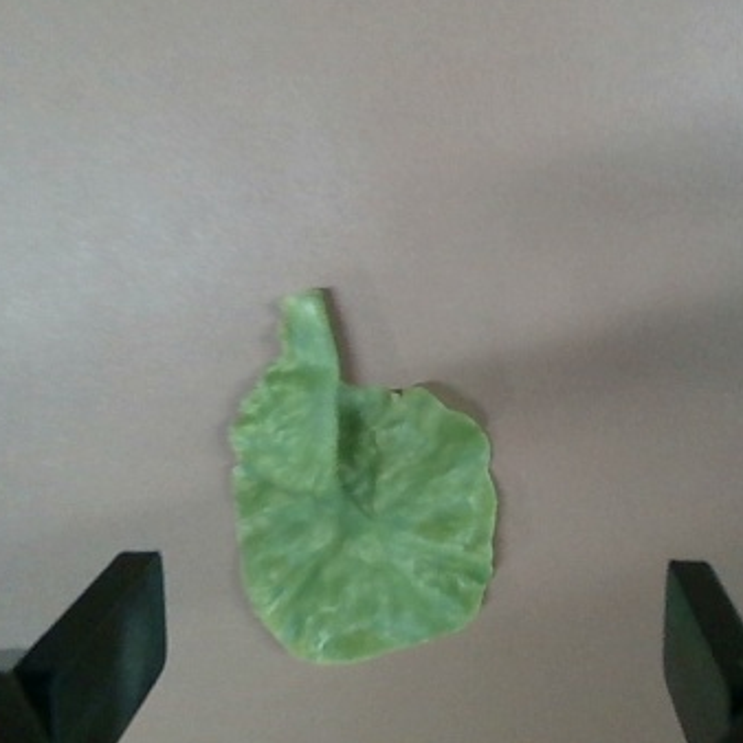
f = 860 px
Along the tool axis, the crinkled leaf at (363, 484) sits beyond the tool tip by 16.4 cm.
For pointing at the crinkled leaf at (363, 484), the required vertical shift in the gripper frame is down.
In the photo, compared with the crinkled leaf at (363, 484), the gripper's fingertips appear lower.
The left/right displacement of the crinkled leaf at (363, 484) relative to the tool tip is 3.1 cm to the left.
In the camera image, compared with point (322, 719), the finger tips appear higher.
